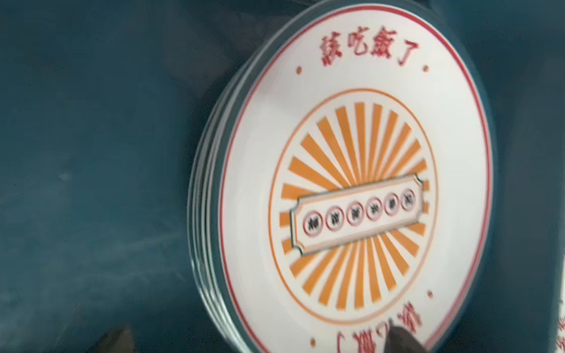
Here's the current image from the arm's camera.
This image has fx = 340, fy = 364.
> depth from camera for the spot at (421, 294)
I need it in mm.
197 millimetres.
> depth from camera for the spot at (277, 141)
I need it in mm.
148 millimetres.
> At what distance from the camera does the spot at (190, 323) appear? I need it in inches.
7.0 inches.
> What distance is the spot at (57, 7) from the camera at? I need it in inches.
5.2 inches.
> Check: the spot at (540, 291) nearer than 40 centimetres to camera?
Yes.
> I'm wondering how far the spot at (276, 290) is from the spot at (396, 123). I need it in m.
0.100 metres.
